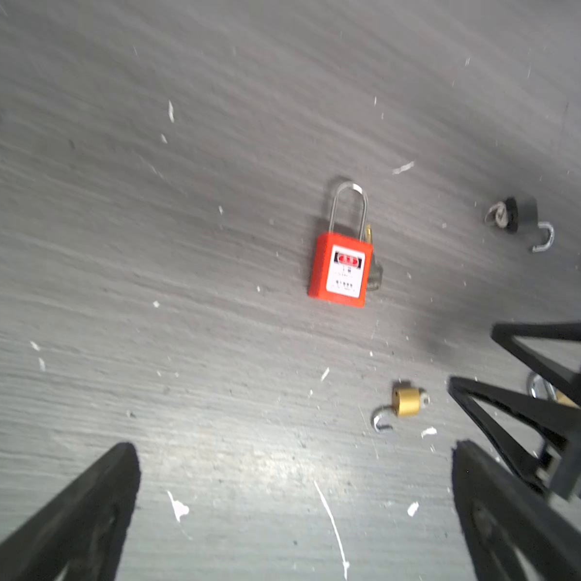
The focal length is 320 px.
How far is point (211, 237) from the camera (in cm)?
22.6
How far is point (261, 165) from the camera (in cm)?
23.9
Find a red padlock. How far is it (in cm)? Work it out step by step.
Location: (342, 252)
Endpoints: (335, 302), (356, 184)
Apparent size = √((356 - 335)² + (302 - 184)²) = 120 px
Real size ≈ 9.4 cm
Depth = focal length × real size / apparent size = 320 × 9.4 / 120 = 25.1 cm
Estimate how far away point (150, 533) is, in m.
0.210
